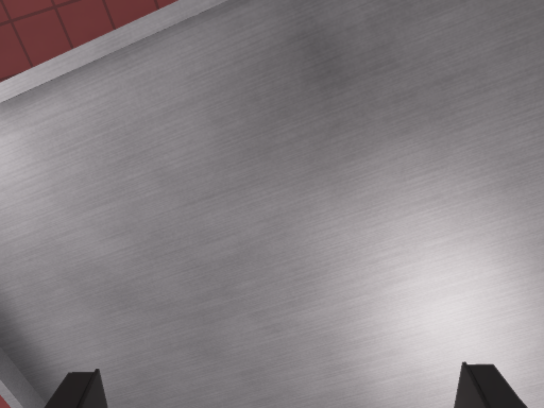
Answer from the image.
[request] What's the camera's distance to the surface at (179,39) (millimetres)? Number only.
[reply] 138
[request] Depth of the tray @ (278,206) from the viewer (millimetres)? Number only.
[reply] 159
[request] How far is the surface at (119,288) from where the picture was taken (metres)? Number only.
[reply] 0.176
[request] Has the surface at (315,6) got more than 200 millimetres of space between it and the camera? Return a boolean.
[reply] False
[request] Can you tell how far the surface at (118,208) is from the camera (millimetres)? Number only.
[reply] 162
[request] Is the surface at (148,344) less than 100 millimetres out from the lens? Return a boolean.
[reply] False
